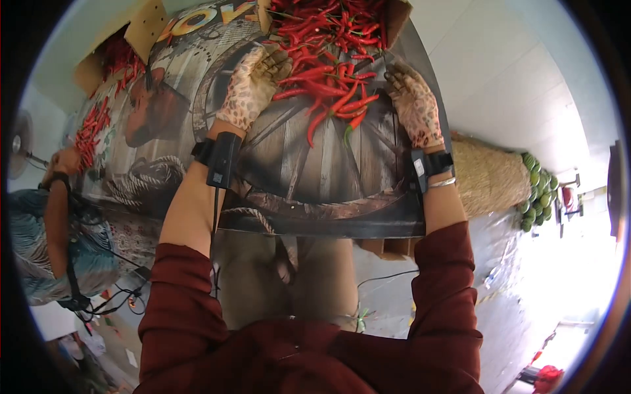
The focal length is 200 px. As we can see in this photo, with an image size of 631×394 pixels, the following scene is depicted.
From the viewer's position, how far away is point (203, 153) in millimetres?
245

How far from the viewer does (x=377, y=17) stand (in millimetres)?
307

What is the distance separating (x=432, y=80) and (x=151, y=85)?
0.666 meters

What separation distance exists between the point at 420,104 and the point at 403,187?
0.143 meters

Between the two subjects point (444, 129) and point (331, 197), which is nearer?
point (331, 197)

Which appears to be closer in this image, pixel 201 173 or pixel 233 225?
pixel 201 173

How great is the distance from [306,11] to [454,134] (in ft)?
4.418

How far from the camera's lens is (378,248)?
80.9 cm

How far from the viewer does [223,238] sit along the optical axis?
1.487ft

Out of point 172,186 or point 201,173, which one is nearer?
point 201,173

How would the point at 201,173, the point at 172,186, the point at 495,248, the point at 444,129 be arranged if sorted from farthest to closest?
1. the point at 495,248
2. the point at 444,129
3. the point at 172,186
4. the point at 201,173

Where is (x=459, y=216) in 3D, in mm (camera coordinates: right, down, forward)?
(234, 40, 269)

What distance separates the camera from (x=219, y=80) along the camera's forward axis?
0.320 m

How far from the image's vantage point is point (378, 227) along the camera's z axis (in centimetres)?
31.1

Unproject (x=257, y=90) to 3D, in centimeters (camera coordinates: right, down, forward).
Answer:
(-9.4, -16.1, 28.3)

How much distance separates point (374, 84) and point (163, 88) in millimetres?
449

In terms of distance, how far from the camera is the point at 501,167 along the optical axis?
3.156 ft

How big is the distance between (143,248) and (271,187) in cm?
47.0

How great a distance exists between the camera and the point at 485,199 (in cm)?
97.2

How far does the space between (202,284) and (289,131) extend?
26.6cm

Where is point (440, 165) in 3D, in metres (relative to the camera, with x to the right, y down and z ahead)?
(0.198, -0.043, 0.279)

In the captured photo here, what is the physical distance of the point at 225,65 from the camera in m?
0.327

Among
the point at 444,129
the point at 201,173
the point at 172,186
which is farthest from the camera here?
the point at 444,129
